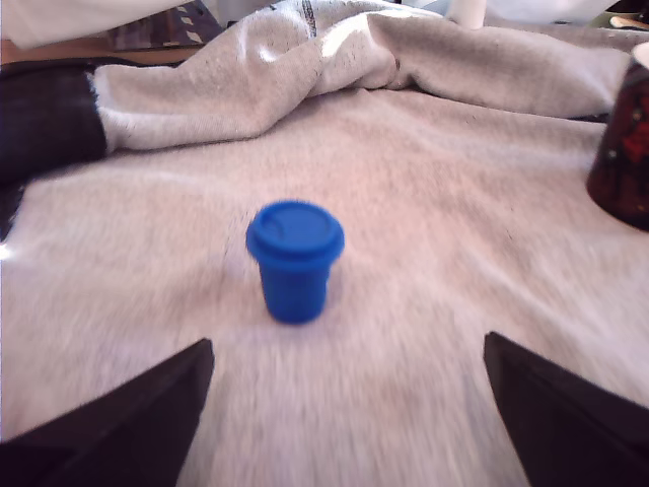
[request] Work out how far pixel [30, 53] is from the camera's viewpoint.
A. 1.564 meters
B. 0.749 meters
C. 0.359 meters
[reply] C
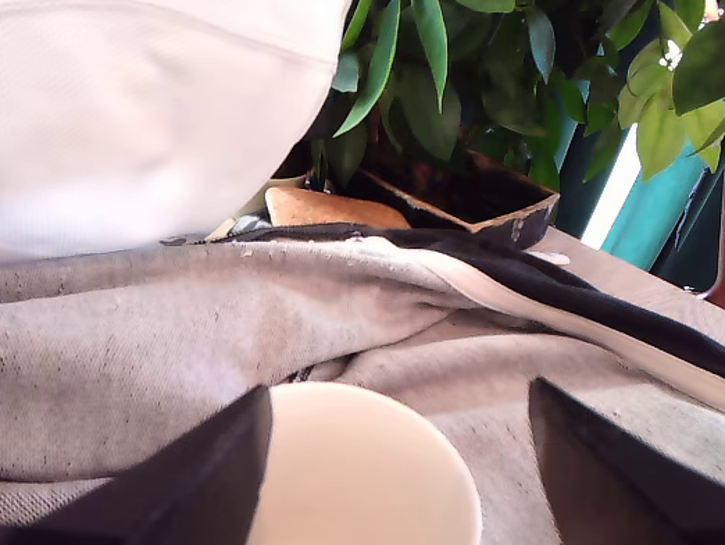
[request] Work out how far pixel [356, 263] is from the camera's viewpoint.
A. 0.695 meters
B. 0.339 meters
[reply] B
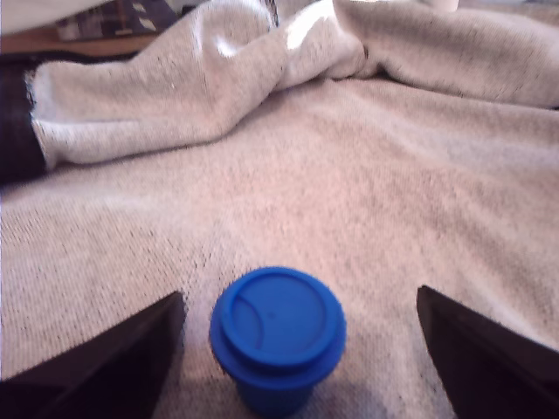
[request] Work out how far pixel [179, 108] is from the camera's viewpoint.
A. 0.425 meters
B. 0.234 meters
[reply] B
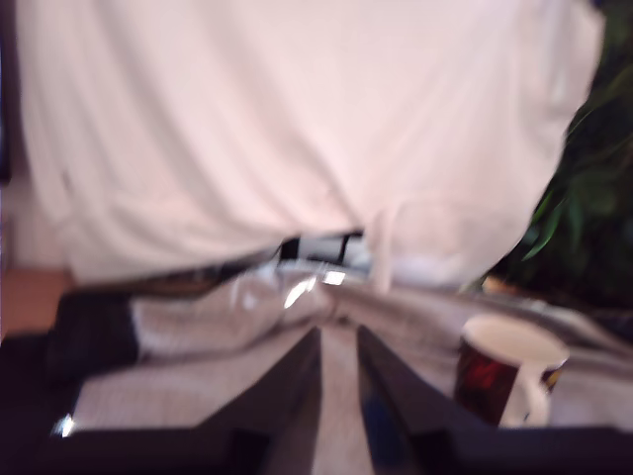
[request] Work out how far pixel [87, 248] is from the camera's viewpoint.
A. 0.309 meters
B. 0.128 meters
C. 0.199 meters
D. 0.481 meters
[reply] D
